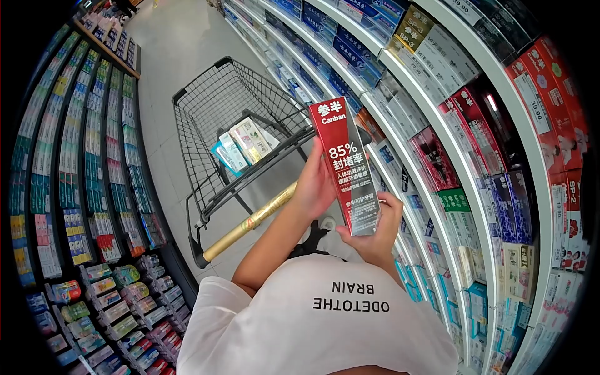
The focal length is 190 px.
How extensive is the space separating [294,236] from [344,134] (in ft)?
0.58

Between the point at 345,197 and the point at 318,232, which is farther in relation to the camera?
the point at 318,232

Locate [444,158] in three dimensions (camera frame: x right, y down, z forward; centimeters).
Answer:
(40.0, -10.2, 42.3)

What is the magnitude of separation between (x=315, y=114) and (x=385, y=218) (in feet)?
0.59

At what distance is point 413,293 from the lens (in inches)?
44.57

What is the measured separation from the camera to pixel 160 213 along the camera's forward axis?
134.1 cm

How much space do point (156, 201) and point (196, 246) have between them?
4.495ft

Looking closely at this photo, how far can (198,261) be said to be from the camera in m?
0.39

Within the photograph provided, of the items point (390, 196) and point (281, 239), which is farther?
point (281, 239)

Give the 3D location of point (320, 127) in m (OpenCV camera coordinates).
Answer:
(0.025, -0.093, 0.253)

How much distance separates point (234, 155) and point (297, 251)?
2.269 feet

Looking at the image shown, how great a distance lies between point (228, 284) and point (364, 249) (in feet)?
0.71

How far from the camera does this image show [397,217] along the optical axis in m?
0.27

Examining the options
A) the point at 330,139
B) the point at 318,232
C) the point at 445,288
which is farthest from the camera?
the point at 445,288

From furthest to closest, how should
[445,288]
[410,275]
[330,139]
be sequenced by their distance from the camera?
[410,275], [445,288], [330,139]

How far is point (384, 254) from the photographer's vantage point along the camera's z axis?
0.916 feet

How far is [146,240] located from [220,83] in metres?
1.19

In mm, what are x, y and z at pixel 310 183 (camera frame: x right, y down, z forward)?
(11, -16, 274)

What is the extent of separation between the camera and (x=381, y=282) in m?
0.23

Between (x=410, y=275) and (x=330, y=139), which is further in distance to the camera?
(x=410, y=275)

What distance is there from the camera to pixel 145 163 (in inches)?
53.93

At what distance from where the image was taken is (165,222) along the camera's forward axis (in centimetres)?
135.2

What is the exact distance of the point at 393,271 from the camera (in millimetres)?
312
